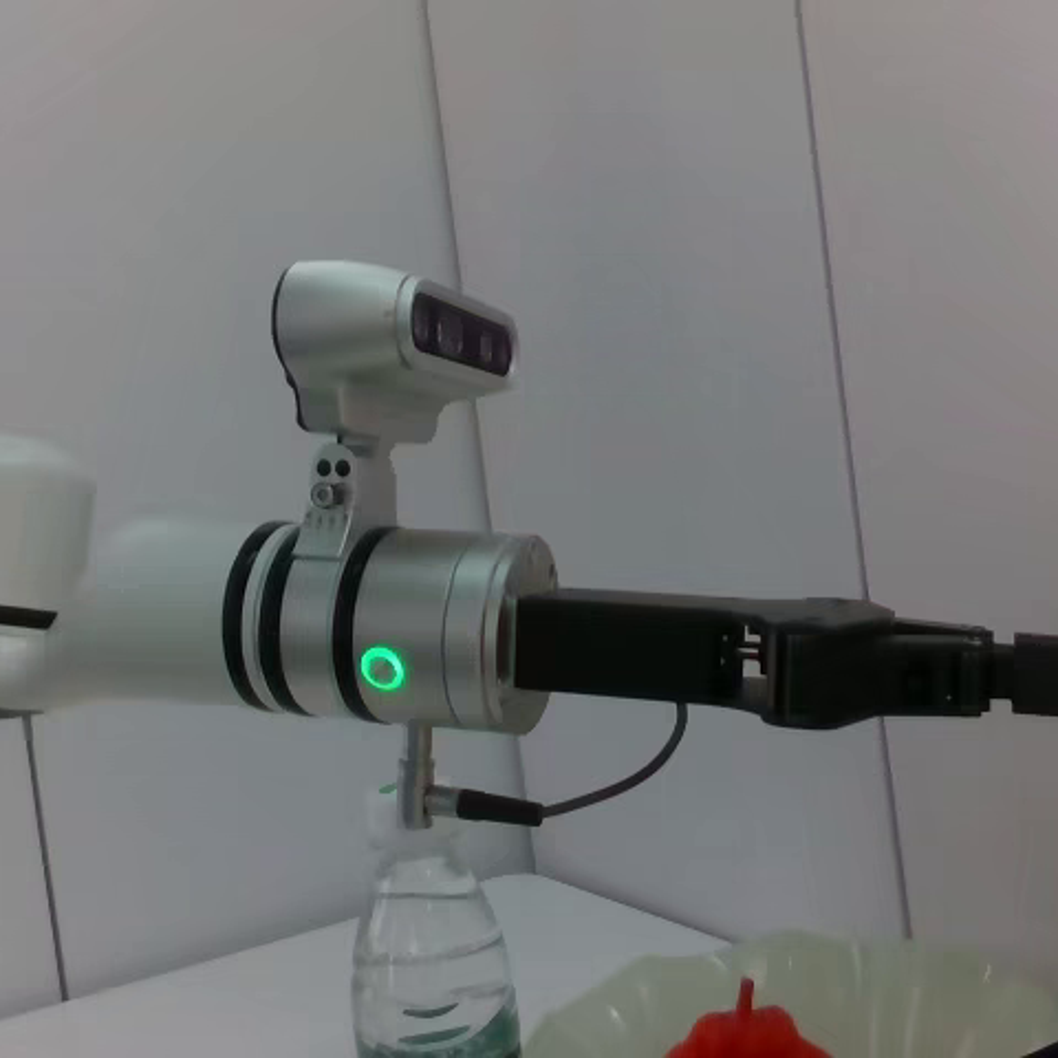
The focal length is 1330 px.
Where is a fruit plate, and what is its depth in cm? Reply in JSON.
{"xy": [865, 1001], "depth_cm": 60.9}
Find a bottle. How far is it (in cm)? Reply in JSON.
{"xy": [435, 992], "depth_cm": 46.7}
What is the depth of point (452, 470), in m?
1.026
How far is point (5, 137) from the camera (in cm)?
85.8
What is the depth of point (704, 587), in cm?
80.1
